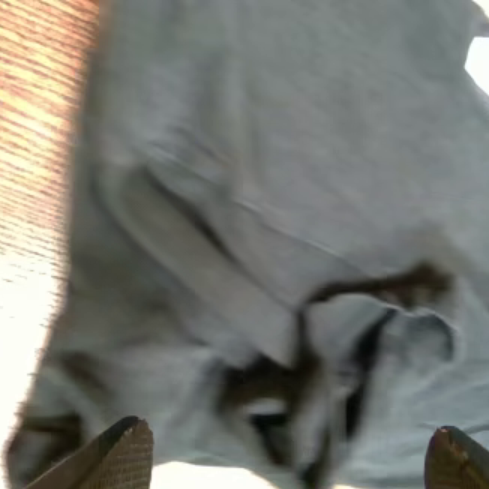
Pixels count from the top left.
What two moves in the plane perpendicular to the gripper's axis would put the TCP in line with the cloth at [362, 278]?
Go 3.5 centimetres to the right and 3.8 centimetres down.
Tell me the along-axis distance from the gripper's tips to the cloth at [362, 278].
Approx. 14.6 centimetres.
